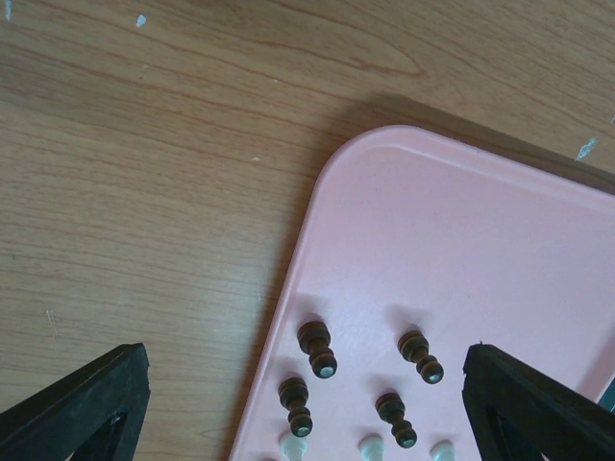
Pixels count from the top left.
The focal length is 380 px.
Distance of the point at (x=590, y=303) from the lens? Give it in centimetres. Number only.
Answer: 22.0
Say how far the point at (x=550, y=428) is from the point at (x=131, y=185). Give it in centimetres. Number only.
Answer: 14.9
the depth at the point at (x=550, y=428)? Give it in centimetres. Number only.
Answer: 6.4
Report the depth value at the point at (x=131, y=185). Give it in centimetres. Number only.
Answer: 14.8
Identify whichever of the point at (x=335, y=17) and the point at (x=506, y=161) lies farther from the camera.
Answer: point at (x=506, y=161)
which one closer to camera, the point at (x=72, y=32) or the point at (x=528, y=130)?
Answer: point at (x=72, y=32)
